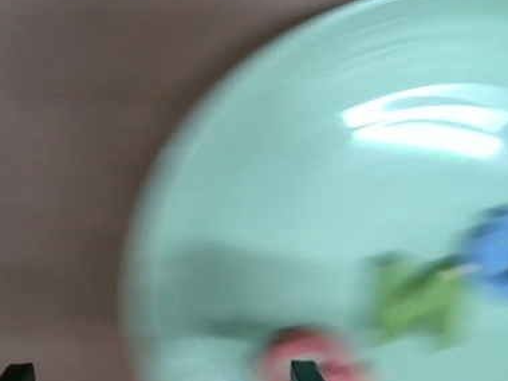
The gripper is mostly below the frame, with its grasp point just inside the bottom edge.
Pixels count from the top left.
lateral delta fingertips to the pale green plate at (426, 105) right: 3.4 inches
Please estimate how far the pale green plate lies ahead of the gripper tips along its pointing axis. ~0.5 inches
In image space from the wrist cam, does the gripper go up or down toward the pale green plate? up
